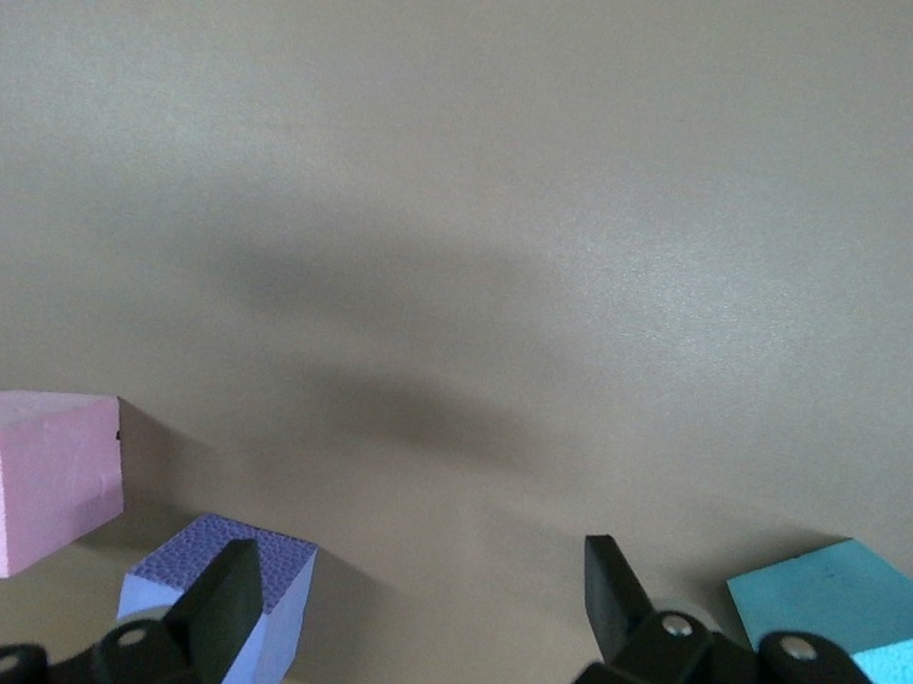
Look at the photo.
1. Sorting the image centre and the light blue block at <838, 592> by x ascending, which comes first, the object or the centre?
the centre
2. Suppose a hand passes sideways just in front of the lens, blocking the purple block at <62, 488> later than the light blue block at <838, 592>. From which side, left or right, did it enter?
right
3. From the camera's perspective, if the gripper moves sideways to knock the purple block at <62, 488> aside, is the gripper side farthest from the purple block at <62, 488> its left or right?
right
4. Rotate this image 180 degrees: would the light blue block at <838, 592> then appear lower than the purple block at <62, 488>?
no
